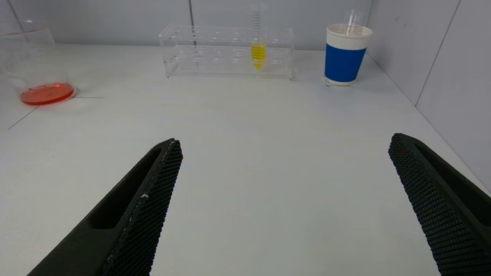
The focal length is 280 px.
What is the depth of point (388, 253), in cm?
23.6
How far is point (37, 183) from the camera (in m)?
0.291
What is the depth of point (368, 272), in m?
0.222
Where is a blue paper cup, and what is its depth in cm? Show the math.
Location: (346, 46)
Edges: (346, 85), (349, 34)
Size in the image = sqrt((349 - 346)^2 + (85 - 34)^2) = 51 px
Actual size: about 9.0 cm
Depth = focal length * actual size / size in the image = 280 * 9.0 / 51 = 49.4 cm
